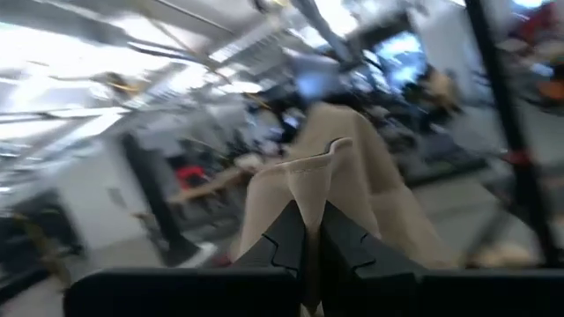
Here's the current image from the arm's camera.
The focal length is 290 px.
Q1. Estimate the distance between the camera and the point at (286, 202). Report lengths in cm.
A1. About 10.6cm

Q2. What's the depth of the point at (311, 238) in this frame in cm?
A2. About 8.8cm

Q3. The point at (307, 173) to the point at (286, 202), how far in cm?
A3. About 1.5cm

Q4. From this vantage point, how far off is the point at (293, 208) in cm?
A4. About 9.2cm

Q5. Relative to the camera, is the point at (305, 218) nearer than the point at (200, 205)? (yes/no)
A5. Yes

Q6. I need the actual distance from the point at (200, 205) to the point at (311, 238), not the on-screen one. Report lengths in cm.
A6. About 369.1cm

